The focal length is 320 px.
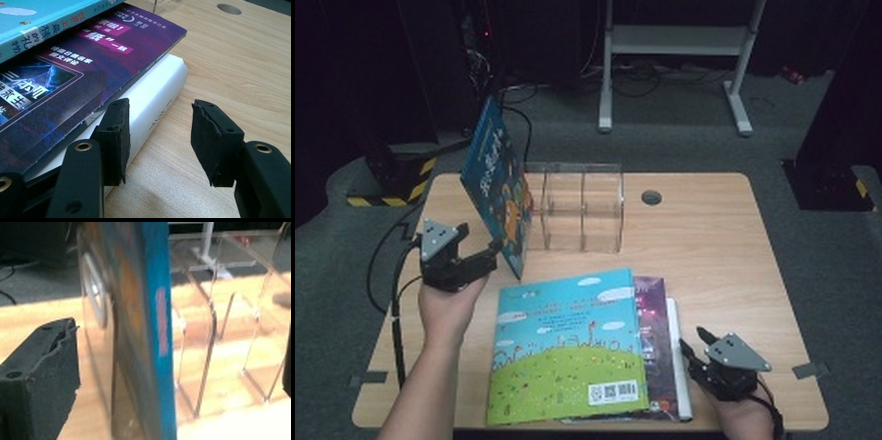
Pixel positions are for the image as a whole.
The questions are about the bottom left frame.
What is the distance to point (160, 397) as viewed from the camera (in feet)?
0.462

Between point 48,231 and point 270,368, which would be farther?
point 48,231

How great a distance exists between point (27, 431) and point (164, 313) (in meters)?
0.061

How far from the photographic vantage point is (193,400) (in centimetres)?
32.2

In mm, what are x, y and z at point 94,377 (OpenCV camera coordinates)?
(-54, 48, 343)

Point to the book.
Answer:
[146, 328]

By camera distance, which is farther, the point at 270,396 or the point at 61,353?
the point at 270,396

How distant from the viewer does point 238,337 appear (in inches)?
16.20

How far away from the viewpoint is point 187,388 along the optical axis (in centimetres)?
33.3

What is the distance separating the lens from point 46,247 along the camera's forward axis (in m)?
1.651

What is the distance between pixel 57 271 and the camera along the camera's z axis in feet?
6.072

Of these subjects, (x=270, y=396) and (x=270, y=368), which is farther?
(x=270, y=368)

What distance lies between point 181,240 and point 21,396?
0.987ft

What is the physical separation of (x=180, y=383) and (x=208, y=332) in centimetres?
8.7

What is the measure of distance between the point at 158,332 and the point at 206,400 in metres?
0.224

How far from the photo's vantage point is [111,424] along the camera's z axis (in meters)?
0.277

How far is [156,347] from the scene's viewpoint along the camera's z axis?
122 millimetres

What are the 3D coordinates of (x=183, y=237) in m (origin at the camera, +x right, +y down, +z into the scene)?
(0.040, -0.099, 0.339)
